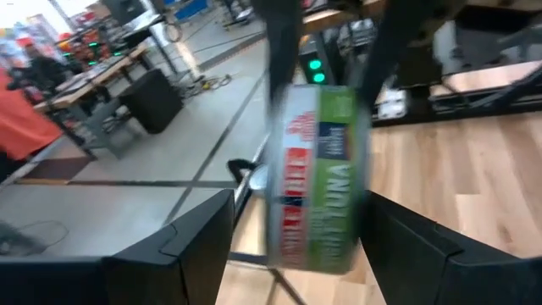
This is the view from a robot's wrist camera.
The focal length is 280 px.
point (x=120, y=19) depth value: 132 inches
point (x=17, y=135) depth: 157 inches
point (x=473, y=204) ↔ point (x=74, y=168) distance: 169 inches
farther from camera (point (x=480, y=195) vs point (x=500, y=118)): Point (x=500, y=118)
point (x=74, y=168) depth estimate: 140 inches
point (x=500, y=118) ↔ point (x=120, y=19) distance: 156 inches
